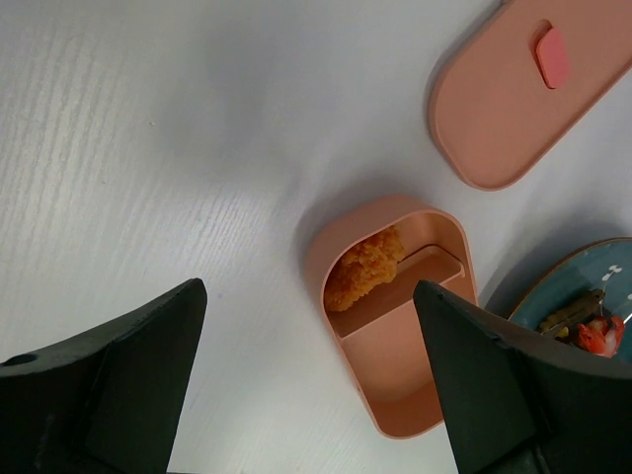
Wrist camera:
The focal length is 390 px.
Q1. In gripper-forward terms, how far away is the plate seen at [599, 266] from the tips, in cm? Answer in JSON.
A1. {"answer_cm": 12.2}

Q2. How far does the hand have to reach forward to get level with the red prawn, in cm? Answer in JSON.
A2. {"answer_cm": 8.0}

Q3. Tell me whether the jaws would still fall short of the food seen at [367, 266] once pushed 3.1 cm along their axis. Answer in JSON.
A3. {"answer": true}

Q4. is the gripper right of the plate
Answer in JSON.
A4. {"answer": false}

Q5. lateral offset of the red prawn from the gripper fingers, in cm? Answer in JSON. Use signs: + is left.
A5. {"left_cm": -26.3}

